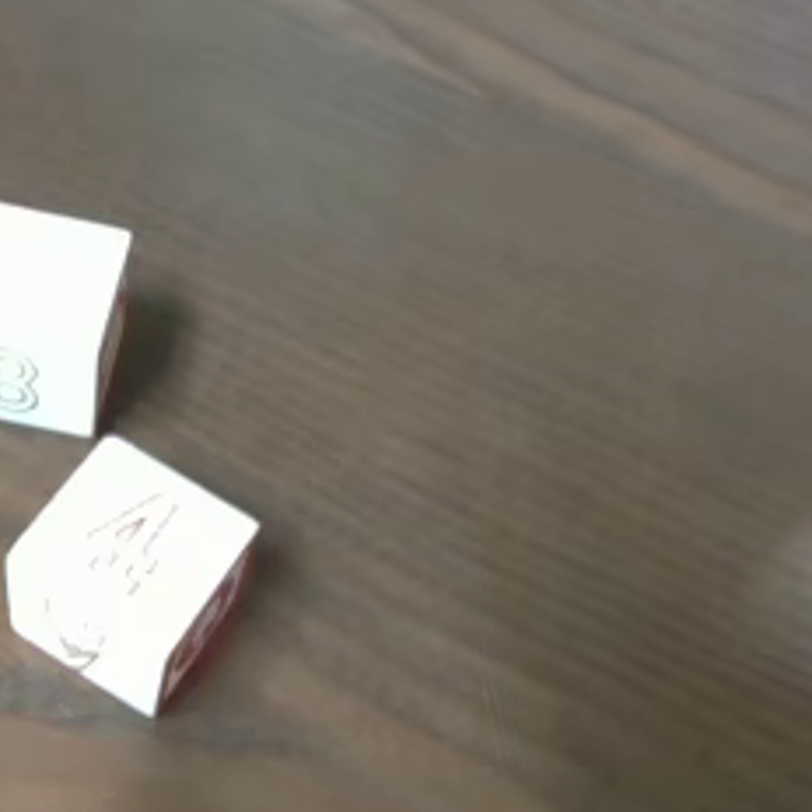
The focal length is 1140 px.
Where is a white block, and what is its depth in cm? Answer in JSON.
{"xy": [26, 313], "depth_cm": 19.6}
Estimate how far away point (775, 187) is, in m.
0.289
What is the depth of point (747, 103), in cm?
30.5
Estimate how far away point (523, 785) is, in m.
0.199
